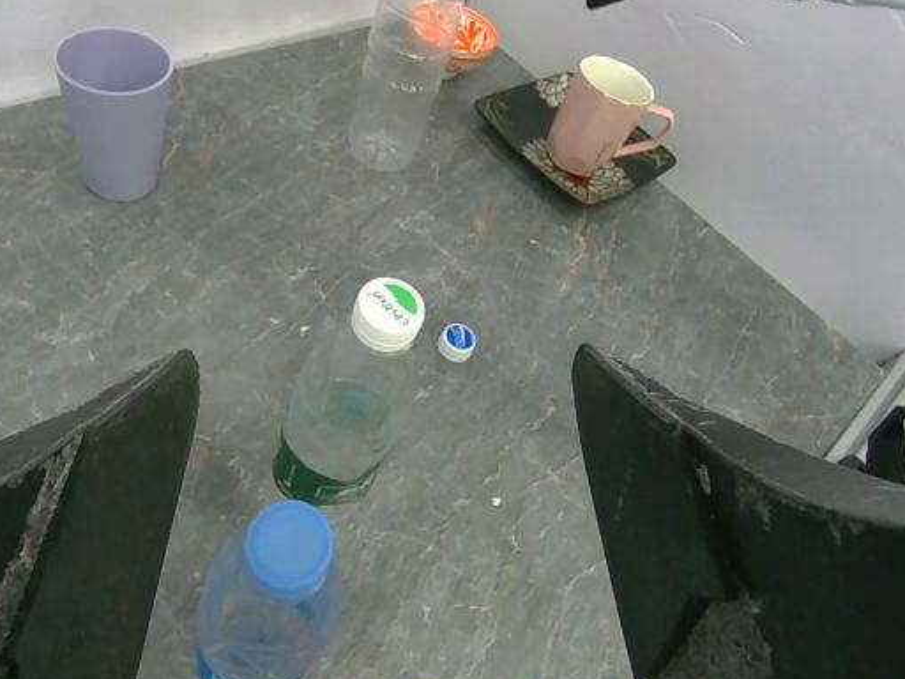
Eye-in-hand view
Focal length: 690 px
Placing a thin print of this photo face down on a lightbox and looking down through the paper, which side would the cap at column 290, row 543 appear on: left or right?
Right.
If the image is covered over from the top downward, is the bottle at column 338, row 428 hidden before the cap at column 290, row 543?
Yes.
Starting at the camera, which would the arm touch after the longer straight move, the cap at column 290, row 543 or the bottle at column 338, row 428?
The bottle.
